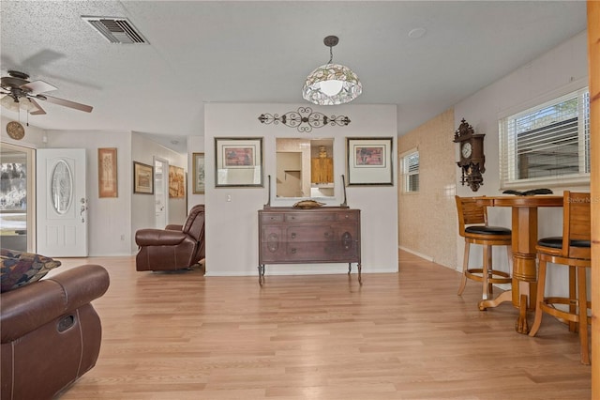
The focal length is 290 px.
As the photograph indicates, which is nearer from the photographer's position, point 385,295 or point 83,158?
point 385,295

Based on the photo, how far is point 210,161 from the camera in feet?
13.5

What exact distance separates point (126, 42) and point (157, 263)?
9.35 ft

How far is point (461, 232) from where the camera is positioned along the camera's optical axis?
305cm

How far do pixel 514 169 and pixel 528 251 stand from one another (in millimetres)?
1365

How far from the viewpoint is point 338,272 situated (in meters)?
4.12

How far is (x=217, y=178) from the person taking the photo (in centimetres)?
414

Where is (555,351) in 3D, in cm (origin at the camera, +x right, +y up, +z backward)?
(167, -99, -192)

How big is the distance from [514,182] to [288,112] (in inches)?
113

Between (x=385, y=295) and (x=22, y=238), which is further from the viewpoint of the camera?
(x=22, y=238)

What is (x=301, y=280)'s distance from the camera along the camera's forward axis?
3.80 meters

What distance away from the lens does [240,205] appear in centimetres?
415

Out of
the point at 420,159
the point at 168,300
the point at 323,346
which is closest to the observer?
the point at 323,346

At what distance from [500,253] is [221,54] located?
3.69 m

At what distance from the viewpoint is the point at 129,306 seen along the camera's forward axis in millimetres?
2871

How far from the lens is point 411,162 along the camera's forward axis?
5855 mm

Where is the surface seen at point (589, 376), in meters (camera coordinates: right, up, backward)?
(1.60, -0.98, -1.63)

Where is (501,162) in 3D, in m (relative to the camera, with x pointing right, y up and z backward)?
(2.33, 0.43, -3.41)

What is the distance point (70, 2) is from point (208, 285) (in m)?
2.90

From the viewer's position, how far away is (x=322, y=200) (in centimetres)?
418

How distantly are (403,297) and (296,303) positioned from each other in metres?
1.12

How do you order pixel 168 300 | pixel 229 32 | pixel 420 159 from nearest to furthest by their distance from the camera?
pixel 229 32 < pixel 168 300 < pixel 420 159

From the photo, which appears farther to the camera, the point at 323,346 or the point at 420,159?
the point at 420,159
